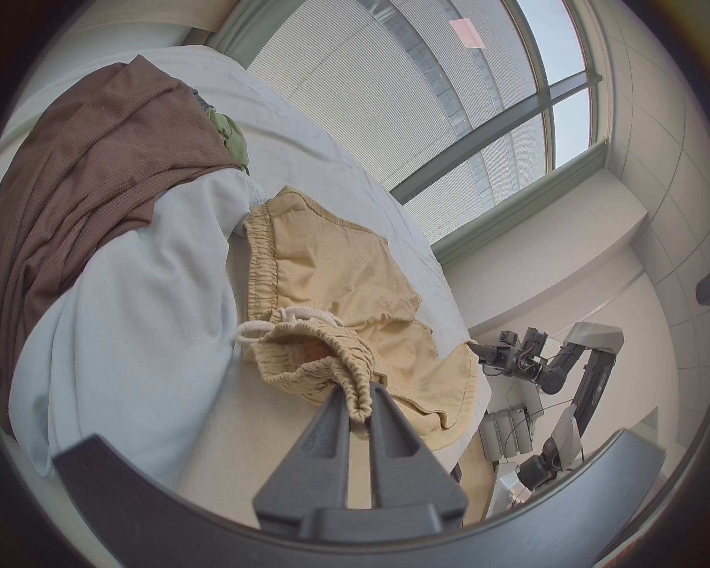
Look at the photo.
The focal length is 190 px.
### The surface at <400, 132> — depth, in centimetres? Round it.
Around 107 cm

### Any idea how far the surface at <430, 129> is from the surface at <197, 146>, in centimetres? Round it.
Around 150 cm

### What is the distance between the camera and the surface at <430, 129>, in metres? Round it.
Around 1.07 m

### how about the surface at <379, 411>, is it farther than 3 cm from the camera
Yep

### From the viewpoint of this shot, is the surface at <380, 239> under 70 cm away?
Yep

